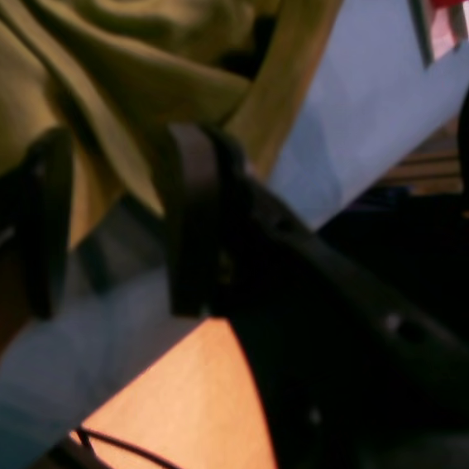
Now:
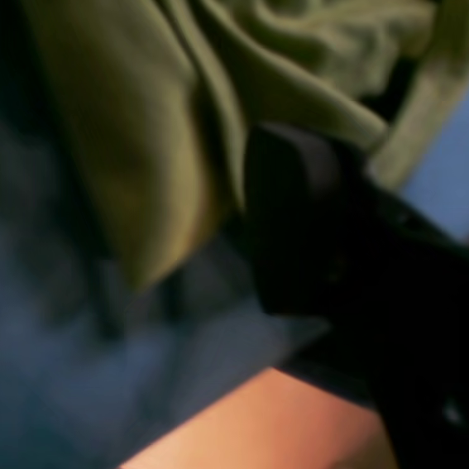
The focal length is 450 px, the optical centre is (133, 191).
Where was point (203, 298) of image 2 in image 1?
[124, 268]
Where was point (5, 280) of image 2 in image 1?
out of view
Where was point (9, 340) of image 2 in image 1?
out of view
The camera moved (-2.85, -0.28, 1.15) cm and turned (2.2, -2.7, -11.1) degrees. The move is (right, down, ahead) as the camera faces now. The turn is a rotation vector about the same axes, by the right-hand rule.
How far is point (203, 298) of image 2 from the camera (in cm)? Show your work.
Same point in image 1: (124, 268)
Lens distortion: small
Corrected for the turn = (124, 268) rotated by (-2.2, 2.7, 11.1) degrees = (129, 285)
Parallax in x = 129 − 203 = -74 px
Pixels from centre = 129 − 133 = -4 px
Depth = (focal length × move right − pixels from centre × move ahead) / parallax = (450 × (-2.85) − (-4) × 1.15) / (-74) = (-1282.5 − (-4.6)) / (-74) = -1277.9 / (-74) = 17.3 cm
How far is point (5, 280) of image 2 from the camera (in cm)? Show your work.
Same point in image 1: out of view, so can't triangulate
Depth by eye ≈ 12.8 cm
